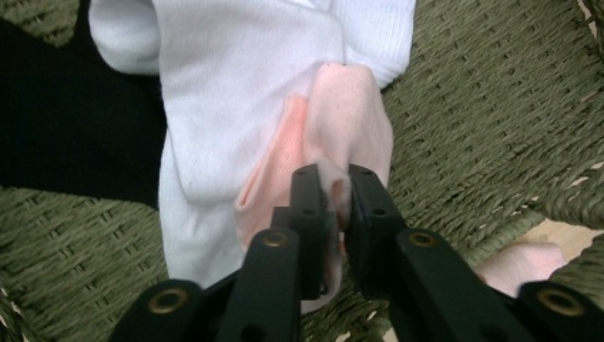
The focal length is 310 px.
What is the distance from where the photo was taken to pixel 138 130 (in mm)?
138

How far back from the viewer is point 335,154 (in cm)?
11.1

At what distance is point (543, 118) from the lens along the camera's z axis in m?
0.202

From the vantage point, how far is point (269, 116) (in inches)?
5.40

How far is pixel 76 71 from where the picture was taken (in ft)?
0.440

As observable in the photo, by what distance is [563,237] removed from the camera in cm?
21.3

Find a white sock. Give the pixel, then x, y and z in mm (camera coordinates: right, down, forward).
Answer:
(235, 91), at (-29, -34, 133)

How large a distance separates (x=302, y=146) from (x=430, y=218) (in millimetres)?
113

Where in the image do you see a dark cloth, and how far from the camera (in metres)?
(70,134), 0.147 metres

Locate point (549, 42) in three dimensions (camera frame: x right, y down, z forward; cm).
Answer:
(16.3, -8.5, 20.2)

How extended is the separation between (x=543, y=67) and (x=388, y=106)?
111 millimetres

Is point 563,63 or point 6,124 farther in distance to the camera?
point 563,63

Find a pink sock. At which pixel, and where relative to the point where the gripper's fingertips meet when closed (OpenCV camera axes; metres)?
(342, 128), offset (0.005, -0.023, 0.001)

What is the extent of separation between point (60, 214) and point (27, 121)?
1.93 inches

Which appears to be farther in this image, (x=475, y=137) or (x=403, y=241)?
(x=475, y=137)

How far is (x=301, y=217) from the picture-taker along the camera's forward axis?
0.252 ft

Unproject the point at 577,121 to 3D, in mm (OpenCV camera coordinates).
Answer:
(183, -33, 204)

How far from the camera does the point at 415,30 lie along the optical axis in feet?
0.620

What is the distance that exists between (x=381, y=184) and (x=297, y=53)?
0.076m

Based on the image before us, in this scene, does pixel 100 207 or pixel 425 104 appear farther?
pixel 425 104
